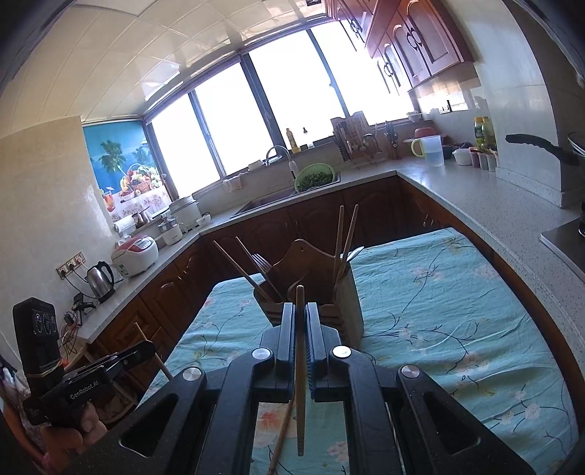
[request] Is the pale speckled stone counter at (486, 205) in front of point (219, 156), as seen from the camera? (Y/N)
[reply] Y
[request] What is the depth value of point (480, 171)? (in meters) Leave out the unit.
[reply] 0.68
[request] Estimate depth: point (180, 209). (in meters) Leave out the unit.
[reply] 1.77
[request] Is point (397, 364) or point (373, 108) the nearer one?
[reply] point (397, 364)
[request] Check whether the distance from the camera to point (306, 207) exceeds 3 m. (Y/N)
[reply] N
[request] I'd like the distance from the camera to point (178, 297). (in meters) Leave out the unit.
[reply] 1.25
